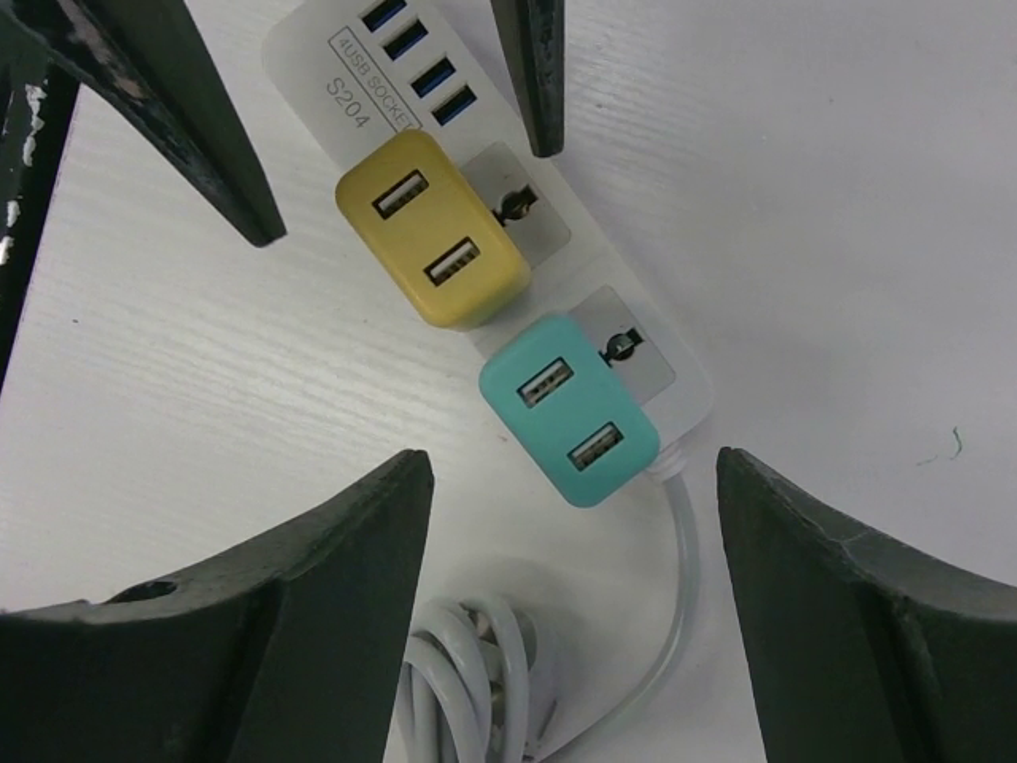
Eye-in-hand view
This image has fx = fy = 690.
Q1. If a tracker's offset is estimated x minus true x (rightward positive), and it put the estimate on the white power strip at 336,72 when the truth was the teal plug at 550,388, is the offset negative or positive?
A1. negative

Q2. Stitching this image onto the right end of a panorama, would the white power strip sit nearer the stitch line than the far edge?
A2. yes

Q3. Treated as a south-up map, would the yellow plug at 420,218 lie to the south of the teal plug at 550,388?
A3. yes

